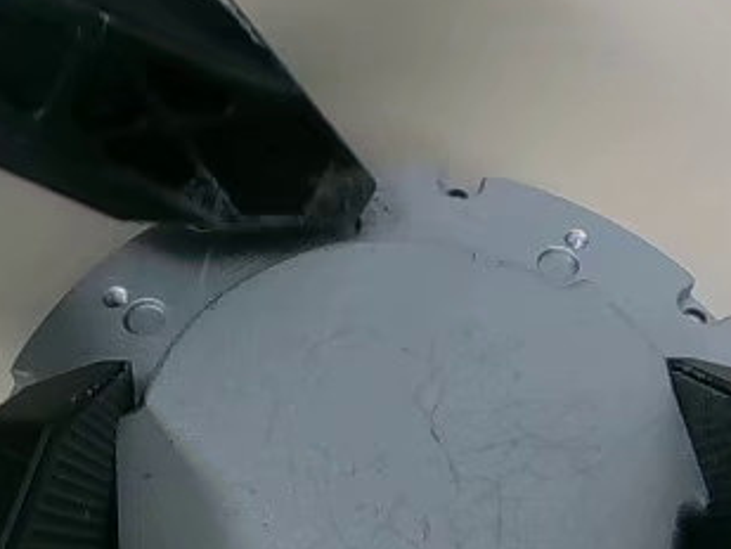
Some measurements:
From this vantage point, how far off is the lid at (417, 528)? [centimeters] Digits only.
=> 8.7
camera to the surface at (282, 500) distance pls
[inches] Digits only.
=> 3.4
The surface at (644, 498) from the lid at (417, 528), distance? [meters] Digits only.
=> 0.022
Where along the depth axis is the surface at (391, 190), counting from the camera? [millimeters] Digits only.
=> 117
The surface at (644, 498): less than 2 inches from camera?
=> No
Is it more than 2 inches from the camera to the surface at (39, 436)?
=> Yes
